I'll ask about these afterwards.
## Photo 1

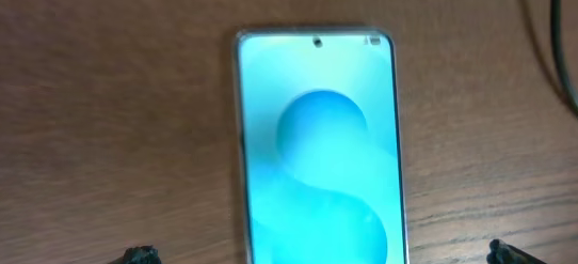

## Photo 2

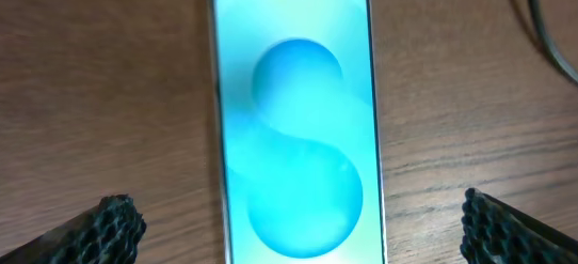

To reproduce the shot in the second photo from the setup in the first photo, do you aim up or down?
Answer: Down.
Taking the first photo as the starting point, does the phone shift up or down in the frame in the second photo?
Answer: Up.
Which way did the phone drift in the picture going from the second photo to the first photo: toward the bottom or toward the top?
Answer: Toward the bottom.
